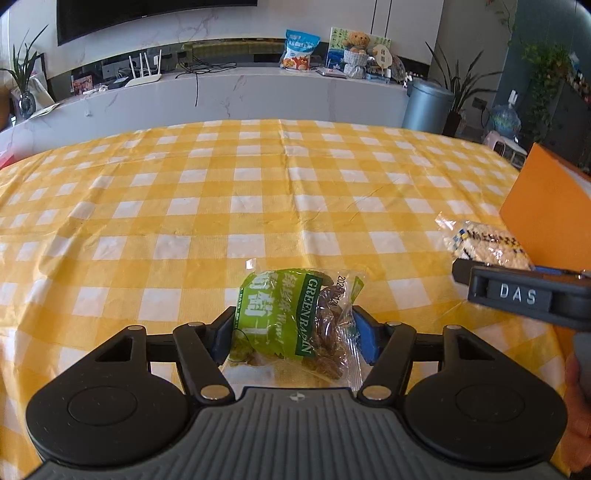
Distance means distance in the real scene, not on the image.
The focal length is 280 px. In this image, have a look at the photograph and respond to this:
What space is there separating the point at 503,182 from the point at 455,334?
47.1 centimetres

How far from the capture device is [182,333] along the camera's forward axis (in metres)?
0.09

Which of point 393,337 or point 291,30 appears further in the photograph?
point 291,30

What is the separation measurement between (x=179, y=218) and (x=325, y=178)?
169 mm

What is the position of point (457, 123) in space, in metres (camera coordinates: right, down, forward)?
(1.120, -0.868, 1.549)

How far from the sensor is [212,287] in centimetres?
19.7

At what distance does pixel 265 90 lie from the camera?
125.8 cm

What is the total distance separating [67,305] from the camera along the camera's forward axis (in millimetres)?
163

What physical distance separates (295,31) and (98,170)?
147.1 cm

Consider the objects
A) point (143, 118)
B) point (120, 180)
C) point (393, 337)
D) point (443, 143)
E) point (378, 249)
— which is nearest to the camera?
point (393, 337)

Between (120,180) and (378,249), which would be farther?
(120,180)

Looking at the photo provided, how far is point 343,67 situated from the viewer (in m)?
1.38

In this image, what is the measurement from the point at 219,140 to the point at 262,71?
46.77 inches

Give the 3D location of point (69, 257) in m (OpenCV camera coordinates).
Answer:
(-0.214, 0.010, 0.195)

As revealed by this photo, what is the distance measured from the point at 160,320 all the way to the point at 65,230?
0.17 meters

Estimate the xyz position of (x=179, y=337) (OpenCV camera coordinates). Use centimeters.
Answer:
(-4.1, 3.2, 8.7)

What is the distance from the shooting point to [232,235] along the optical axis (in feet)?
0.78

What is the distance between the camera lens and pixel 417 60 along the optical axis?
55.63 inches

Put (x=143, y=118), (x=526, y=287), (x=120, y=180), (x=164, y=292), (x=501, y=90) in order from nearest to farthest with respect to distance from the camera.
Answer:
1. (x=526, y=287)
2. (x=164, y=292)
3. (x=120, y=180)
4. (x=143, y=118)
5. (x=501, y=90)

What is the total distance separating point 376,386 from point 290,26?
5.676 feet

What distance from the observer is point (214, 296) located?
0.19m

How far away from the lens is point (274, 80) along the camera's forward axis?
1.23 meters

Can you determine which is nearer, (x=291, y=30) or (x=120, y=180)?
(x=120, y=180)
